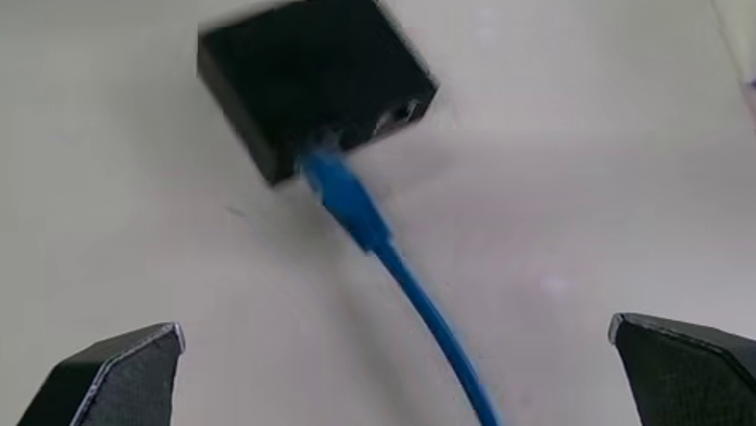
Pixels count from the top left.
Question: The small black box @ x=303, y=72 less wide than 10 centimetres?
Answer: yes

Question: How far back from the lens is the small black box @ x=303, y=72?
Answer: 18.3 centimetres

